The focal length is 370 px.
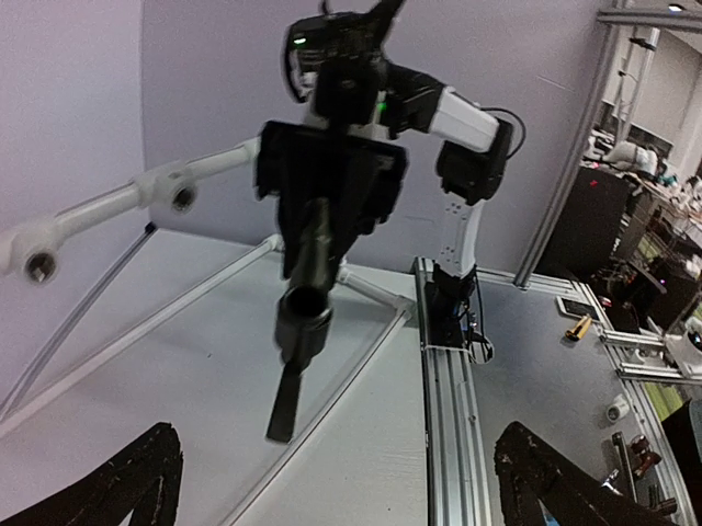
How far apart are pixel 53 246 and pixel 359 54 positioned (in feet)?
0.870

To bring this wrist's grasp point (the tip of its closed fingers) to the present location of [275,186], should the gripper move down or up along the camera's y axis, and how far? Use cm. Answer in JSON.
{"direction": "up", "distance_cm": 10.3}

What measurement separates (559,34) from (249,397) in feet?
3.112

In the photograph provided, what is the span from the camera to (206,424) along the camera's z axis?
20.68 inches

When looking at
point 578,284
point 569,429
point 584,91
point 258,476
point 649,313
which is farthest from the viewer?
point 649,313

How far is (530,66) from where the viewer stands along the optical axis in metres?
0.664

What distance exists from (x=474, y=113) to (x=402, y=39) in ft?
1.195

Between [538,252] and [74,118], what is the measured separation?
1.124 meters

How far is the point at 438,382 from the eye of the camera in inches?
25.72

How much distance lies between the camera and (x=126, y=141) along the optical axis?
780 millimetres

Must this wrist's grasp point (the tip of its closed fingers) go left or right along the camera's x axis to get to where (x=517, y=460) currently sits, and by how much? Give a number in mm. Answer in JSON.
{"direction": "right", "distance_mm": 46}

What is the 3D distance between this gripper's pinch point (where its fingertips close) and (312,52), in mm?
262

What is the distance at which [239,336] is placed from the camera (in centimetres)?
69.3

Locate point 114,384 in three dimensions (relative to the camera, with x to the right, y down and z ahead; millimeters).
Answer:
(-396, 223, 543)

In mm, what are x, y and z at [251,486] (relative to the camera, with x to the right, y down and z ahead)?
(-129, 330, 456)

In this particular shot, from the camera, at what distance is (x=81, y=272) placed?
696 mm

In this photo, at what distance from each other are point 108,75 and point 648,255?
3554 millimetres

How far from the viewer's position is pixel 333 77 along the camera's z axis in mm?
178

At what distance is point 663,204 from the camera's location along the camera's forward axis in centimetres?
220.8

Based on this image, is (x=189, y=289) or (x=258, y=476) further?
(x=189, y=289)

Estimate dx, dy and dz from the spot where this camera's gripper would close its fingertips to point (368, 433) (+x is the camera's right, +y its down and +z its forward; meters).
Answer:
(0.043, 0.236, 0.467)

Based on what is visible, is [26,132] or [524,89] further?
[524,89]

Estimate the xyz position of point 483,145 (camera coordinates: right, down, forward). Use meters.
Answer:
(0.196, -0.153, 0.476)

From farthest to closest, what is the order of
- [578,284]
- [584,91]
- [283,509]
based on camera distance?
[578,284] → [584,91] → [283,509]

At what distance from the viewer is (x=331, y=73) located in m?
0.176

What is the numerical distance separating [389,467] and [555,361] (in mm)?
477

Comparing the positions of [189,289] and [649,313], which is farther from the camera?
[649,313]
